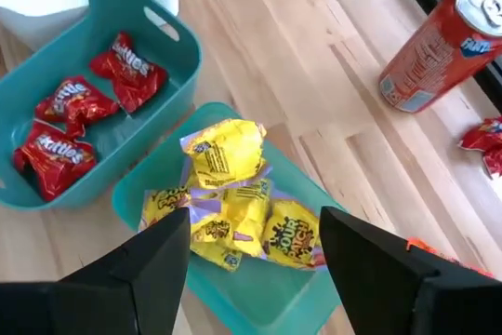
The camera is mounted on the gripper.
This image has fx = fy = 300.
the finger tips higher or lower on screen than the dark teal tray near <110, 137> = lower
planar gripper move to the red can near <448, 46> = right: 168 mm; up: 62 mm
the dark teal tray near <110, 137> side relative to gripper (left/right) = left
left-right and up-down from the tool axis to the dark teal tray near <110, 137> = left: 137 mm; down: 25 mm
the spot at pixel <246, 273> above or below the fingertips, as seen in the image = below
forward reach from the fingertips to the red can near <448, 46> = 168 mm
